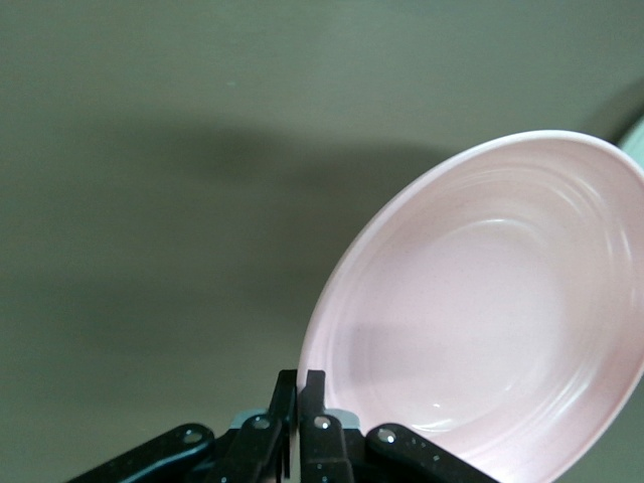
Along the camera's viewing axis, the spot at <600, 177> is 15.4 cm out.
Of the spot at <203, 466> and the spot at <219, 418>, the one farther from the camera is the spot at <219, 418>.
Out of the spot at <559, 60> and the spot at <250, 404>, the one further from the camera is the spot at <250, 404>.
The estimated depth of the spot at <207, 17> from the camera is 25.1 cm.
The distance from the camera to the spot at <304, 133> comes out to 28.5 cm.
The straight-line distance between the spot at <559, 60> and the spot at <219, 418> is 42.1 cm.
